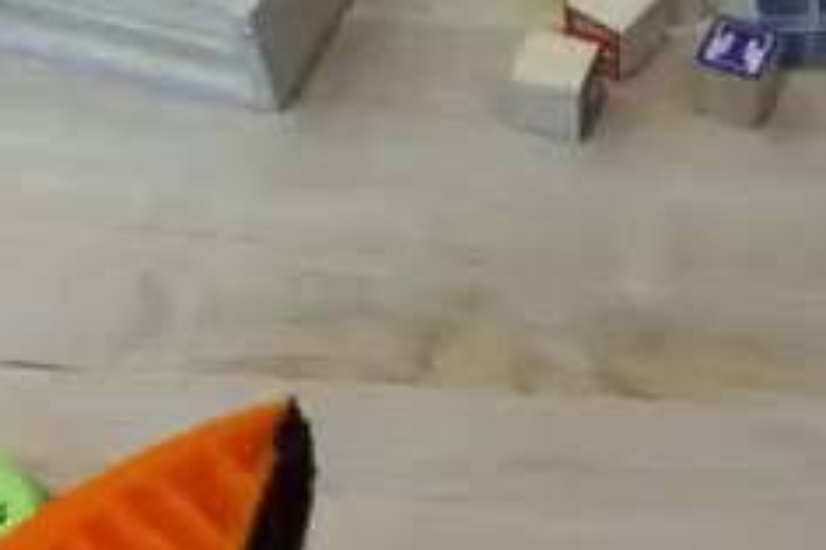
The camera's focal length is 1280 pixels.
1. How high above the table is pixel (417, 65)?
Its height is 0cm.
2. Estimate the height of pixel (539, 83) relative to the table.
Its height is 3cm.
